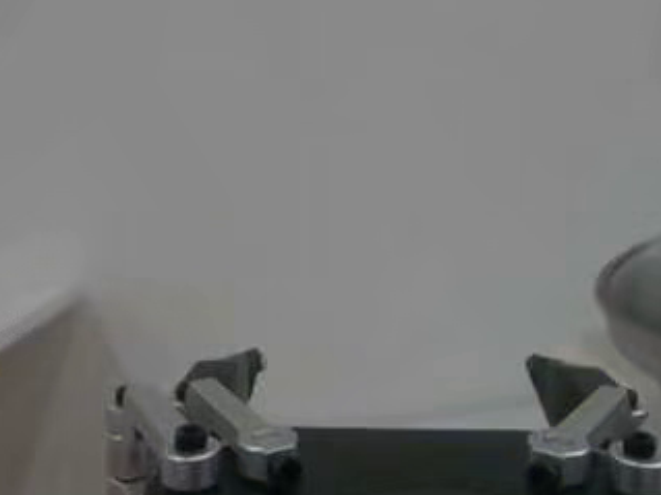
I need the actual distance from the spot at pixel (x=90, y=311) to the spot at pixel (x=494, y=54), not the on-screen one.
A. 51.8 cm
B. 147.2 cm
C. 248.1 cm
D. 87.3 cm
A
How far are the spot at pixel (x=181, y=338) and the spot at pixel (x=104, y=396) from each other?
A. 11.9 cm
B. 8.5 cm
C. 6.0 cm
A
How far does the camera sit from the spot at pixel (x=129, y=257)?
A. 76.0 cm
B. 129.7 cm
A
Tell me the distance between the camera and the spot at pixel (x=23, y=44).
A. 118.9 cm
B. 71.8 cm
B
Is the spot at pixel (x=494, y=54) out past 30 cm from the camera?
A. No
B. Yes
B
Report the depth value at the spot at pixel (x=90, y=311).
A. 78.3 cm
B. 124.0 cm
A
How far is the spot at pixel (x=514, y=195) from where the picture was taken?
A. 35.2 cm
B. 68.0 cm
B
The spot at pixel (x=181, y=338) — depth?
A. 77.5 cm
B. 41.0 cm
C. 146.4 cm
A
